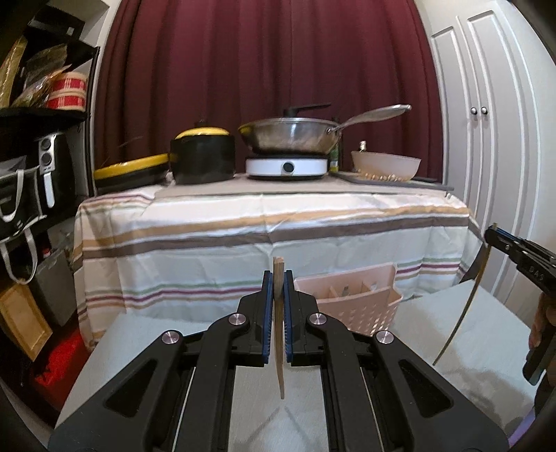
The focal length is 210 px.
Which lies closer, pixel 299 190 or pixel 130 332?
pixel 130 332

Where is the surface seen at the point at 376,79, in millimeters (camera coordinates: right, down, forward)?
(494, -730, 815)

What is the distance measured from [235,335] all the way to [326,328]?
0.107 feet

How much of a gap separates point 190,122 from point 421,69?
45.66 inches

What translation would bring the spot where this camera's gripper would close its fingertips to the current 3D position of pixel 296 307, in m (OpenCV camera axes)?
(0.008, 0.001, -0.043)

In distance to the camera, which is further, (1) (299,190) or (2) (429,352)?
(1) (299,190)

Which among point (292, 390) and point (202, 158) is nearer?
point (292, 390)

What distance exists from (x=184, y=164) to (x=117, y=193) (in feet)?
0.772

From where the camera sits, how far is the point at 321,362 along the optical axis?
0.205ft

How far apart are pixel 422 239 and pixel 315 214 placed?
329 millimetres

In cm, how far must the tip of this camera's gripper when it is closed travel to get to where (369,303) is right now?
22.2

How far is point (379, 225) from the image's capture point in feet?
1.558

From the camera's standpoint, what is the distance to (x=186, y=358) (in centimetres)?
5.9

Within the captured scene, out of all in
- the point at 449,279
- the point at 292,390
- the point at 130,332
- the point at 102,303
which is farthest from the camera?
the point at 449,279

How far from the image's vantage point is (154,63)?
702 mm

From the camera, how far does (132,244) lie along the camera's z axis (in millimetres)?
451

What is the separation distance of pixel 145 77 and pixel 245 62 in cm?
50.2

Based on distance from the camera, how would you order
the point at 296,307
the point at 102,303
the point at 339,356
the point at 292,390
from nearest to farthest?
the point at 339,356 < the point at 296,307 < the point at 292,390 < the point at 102,303

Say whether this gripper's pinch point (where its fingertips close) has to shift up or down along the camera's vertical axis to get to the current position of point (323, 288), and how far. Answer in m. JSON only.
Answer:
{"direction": "down", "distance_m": 0.070}

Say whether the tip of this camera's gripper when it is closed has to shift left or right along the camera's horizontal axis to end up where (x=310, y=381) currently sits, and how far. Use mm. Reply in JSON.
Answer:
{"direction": "right", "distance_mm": 53}

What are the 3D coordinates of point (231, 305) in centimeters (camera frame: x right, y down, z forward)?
(-12.2, 20.9, 51.8)

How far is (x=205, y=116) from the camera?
2.859ft

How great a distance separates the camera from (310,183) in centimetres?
55.5

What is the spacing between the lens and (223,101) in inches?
33.41

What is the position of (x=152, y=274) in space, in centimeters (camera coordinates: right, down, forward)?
(-32.4, 12.8, 47.5)

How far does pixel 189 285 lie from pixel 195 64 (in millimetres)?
968

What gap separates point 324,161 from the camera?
1.991 feet
